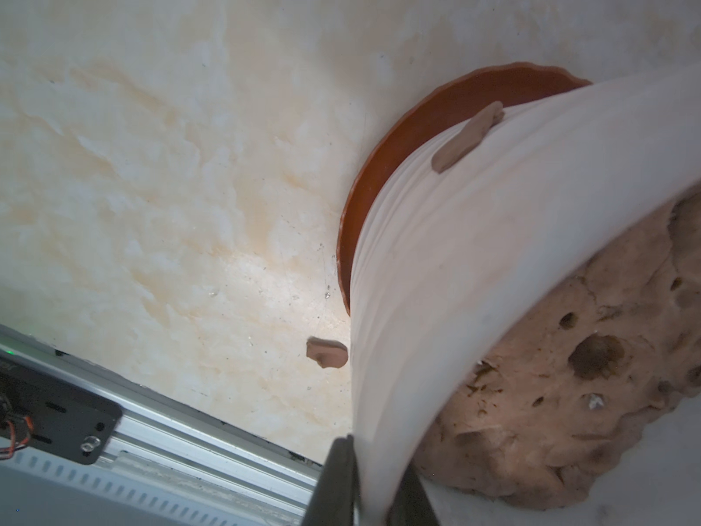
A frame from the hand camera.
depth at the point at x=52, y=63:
17.2 cm
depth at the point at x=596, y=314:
11.3 cm
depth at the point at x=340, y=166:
19.8 cm
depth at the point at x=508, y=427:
13.2 cm
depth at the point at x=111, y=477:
29.5 cm
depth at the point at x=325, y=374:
26.4 cm
